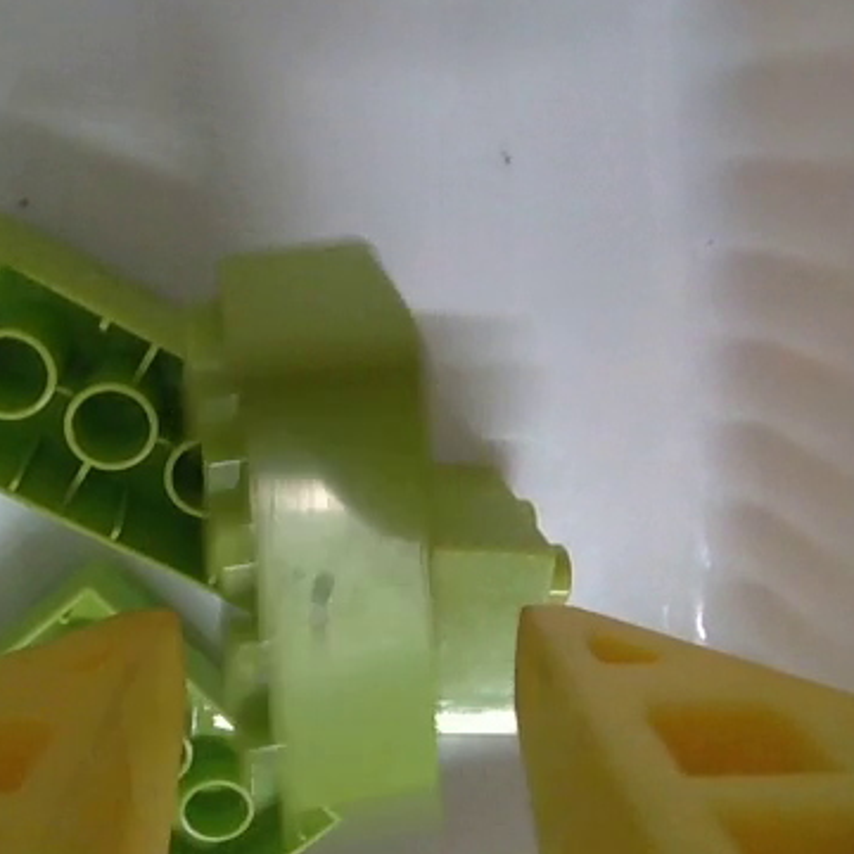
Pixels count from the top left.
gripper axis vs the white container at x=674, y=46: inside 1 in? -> Nope.
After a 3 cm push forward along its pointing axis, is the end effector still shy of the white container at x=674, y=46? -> Yep.
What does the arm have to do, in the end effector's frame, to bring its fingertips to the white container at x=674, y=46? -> Right by 2.0 in, up by 1.8 in and forward by 3.1 in.
